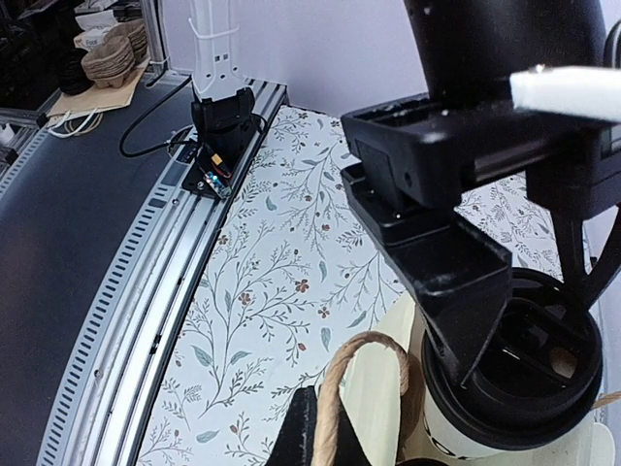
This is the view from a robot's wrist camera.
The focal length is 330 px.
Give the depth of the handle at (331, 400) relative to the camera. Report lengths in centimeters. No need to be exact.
Around 8 cm.
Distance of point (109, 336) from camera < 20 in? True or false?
True.
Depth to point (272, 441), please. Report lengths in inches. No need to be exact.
Around 13 in.
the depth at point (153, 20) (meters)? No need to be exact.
Around 0.55 m.
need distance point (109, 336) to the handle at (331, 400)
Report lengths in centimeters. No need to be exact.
Around 40 cm.
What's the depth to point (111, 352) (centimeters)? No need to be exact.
Around 35 cm.
